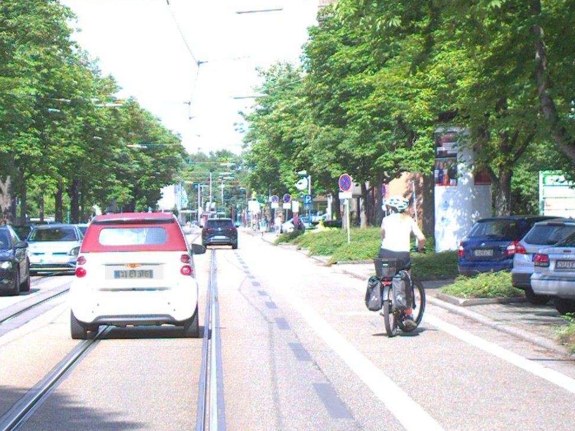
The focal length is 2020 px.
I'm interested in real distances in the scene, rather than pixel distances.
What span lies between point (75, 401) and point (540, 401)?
151 inches

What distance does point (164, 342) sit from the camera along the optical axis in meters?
23.5

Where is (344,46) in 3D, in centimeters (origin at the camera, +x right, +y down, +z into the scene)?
(202, -594, 7165)

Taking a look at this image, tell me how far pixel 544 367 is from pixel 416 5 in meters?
18.5

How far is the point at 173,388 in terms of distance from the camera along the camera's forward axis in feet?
57.2

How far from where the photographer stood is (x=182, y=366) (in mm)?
20061

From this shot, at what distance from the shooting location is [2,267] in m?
39.0

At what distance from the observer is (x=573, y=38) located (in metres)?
42.6

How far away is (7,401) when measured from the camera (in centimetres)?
1631

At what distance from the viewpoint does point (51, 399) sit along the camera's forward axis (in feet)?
54.5

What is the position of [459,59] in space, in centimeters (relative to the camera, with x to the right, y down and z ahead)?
(411, -370, 4881)

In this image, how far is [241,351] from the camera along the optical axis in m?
22.2

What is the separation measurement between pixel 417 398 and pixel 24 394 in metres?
3.31

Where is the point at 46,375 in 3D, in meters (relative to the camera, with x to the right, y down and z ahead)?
(-2.29, 1.50, 19.07)

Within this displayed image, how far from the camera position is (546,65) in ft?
142

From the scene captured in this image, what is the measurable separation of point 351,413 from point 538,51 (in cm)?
2788
